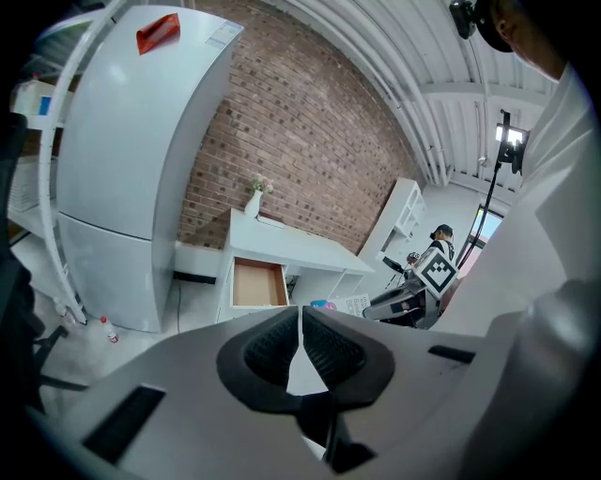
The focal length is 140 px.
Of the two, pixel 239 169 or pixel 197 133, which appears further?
pixel 239 169

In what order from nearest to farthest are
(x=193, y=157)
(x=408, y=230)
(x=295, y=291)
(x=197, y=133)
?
(x=197, y=133), (x=193, y=157), (x=295, y=291), (x=408, y=230)

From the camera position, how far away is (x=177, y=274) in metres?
1.031

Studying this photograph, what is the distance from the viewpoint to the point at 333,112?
1069mm

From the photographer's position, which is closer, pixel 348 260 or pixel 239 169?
pixel 239 169

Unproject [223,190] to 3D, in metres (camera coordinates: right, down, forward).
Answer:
(-0.610, -0.377, 0.998)

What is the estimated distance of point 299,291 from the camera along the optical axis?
155.9 centimetres

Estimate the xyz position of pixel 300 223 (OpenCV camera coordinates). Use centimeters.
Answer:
(0.0, -16.0, 147.9)

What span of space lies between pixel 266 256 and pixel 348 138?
143.9 centimetres

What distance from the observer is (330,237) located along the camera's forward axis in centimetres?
177.7

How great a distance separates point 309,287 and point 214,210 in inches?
45.45

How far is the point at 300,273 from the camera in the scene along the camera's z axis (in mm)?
1578

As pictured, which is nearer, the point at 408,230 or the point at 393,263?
the point at 393,263

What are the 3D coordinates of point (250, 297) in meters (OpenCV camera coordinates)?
(-0.279, 0.326, 0.723)

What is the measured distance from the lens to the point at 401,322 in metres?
0.233

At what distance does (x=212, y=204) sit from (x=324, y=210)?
3.616ft

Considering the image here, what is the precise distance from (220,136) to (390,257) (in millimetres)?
3033

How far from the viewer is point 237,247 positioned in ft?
1.922

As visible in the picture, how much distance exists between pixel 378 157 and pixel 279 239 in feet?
5.548

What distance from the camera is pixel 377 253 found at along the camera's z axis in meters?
1.910

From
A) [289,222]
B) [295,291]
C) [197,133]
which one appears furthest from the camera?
[295,291]

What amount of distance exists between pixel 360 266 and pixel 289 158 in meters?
1.149

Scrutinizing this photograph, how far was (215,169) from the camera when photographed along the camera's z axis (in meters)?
0.902
